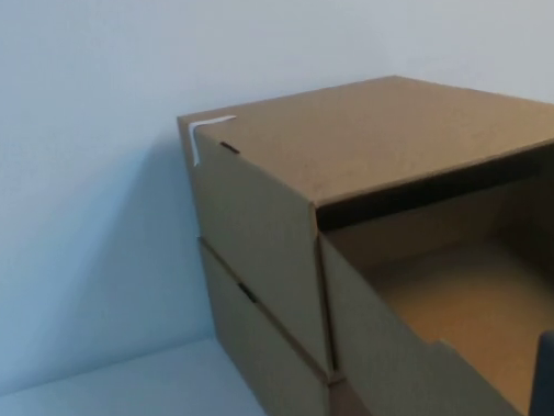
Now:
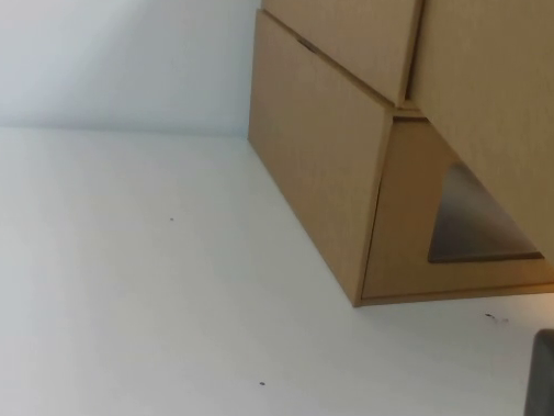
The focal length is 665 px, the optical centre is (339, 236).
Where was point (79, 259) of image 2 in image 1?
out of view
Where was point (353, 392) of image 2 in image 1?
out of view
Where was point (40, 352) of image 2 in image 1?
out of view
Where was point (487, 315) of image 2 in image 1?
out of view
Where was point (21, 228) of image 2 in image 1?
out of view
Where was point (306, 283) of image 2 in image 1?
out of view
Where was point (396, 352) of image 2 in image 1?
out of view
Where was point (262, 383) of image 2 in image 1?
out of view
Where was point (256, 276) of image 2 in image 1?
out of view
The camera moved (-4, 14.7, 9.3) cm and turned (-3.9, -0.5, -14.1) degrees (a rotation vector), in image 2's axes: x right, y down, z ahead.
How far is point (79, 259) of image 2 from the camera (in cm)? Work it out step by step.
Same point in image 1: out of view, so can't triangulate
Estimated depth ~ 43.5 cm
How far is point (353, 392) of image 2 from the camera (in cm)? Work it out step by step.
Same point in image 1: out of view, so can't triangulate
Estimated depth ~ 35.1 cm
